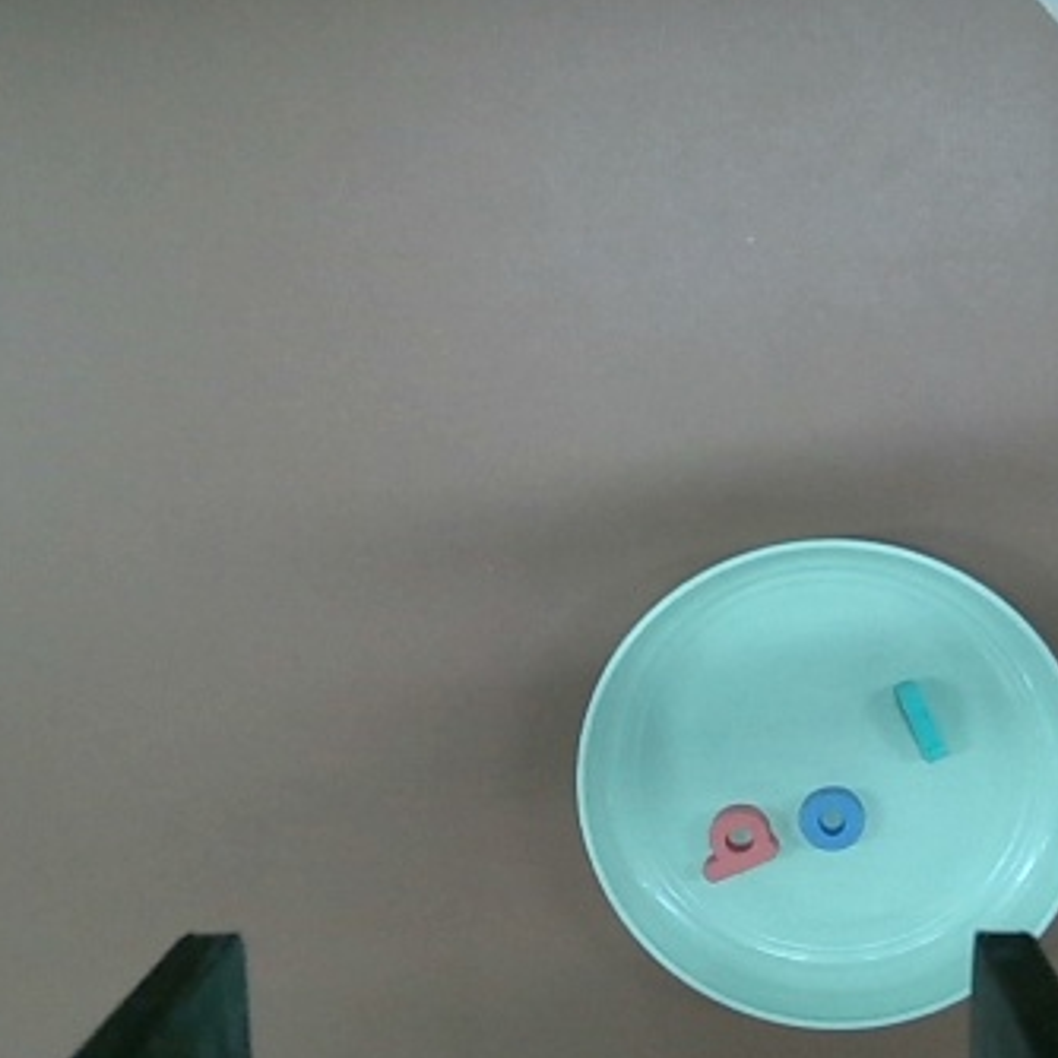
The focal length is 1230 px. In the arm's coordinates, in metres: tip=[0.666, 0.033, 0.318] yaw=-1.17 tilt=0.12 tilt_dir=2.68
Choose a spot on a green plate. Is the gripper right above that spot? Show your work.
Green plate: pixel (749, 688)
Spot straight below the gripper: (740, 516)
Offset right in the picture ≈ 0.003 m
Offset up in the picture ≈ -0.070 m
Picture right, in the arm's axes = (cos(yaw), sin(yaw)) = (cos(-1.17), sin(-1.17)) = (0.390, -0.921)
Picture up, in the arm's axes = (-sin(yaw), cos(yaw)) = (0.921, 0.390)
Move = offset right × picture right + offset up × picture up = 0.003 × (0.390, -0.921) + (-0.070) × (0.921, 0.390) = (-0.063, -0.030) m
Target = tip + move = (0.666, 0.033) + (-0.063, -0.030) = (0.603, 0.003) m
Length of the move = √((-0.063)² + (-0.030)²) = 0.070 m
Lined up (within 0.02 m)? 0.070 ≥ 0.02, so no
